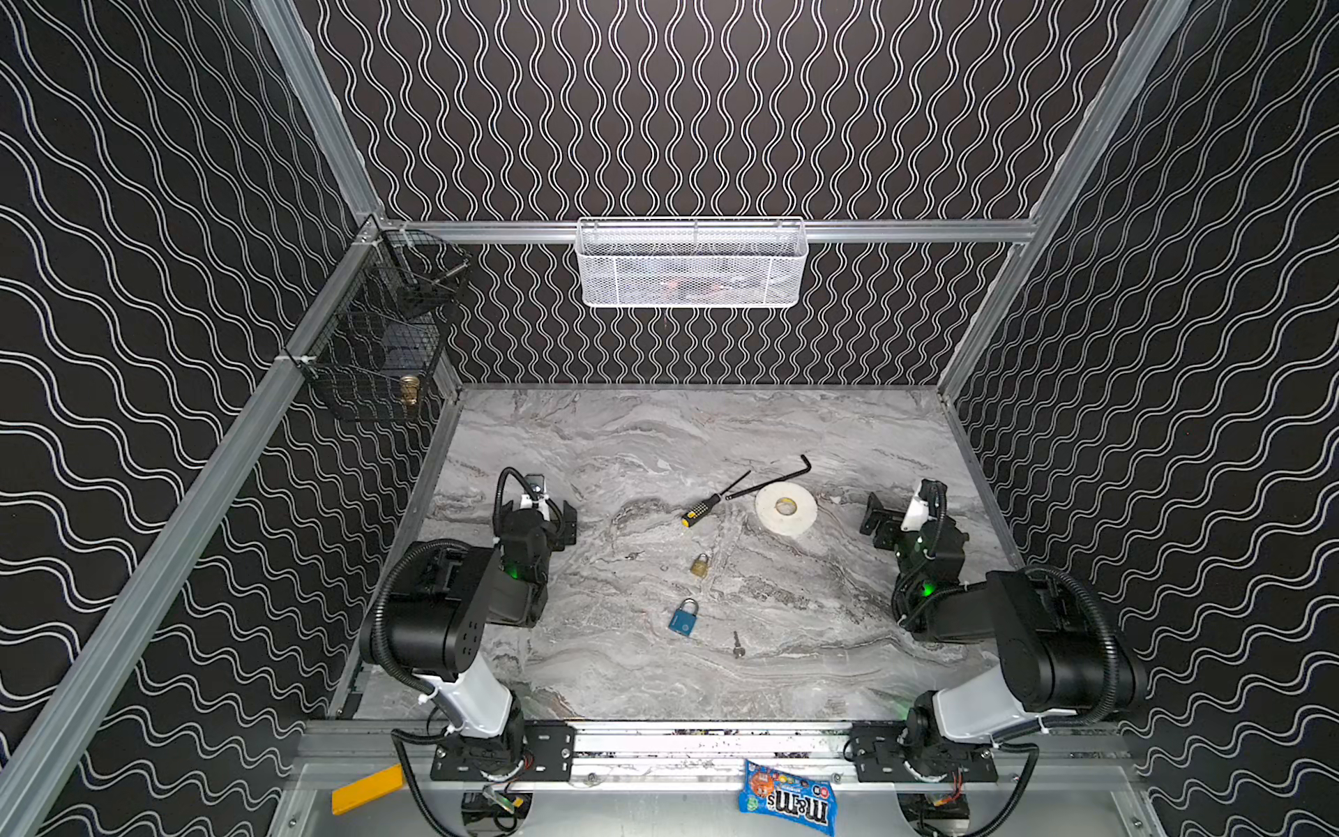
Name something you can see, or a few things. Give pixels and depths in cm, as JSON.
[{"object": "black hex key", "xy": [803, 458], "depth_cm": 109.6}]
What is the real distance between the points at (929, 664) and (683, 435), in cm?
61.7
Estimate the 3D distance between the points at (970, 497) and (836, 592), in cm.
36.3
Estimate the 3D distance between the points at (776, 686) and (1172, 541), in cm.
57.2
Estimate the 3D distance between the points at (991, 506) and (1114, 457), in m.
0.317
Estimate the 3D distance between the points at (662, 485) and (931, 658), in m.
0.555
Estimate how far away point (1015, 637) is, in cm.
49.2
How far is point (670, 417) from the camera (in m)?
1.169
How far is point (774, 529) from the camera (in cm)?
98.7
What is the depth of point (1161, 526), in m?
0.697
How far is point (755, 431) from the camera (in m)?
1.151
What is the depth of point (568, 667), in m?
0.843
